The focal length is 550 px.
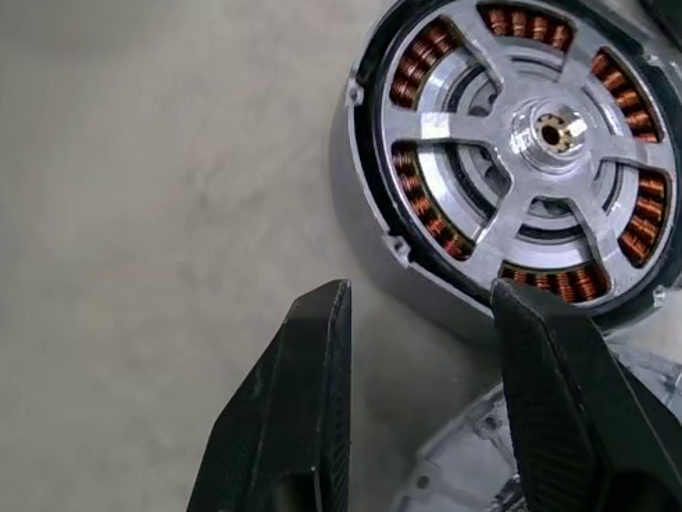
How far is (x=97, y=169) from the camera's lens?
0.12m

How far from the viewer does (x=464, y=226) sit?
11.7cm

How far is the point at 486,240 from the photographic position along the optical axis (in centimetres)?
11.6

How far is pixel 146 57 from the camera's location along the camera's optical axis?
124 mm

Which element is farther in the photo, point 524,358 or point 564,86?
point 564,86

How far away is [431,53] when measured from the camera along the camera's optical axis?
12.5cm

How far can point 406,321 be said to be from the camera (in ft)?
0.42

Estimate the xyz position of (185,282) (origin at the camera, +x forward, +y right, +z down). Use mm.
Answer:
(116, -32, 6)

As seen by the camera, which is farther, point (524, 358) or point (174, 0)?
point (174, 0)

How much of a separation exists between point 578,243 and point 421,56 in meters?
0.06

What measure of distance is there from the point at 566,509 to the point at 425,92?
0.09m

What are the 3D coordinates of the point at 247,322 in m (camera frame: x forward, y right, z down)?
(0.117, -0.020, 0.014)

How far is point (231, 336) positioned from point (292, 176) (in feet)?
0.13

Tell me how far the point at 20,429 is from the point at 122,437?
0.058 ft

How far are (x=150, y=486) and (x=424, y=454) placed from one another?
0.05 metres

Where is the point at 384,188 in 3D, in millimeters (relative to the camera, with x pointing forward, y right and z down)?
(117, 9, -14)

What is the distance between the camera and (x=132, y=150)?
0.12 metres

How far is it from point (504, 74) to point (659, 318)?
77 mm

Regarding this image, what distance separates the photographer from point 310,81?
5.34 inches

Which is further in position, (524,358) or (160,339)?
(160,339)

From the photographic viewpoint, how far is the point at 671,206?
13.0 cm
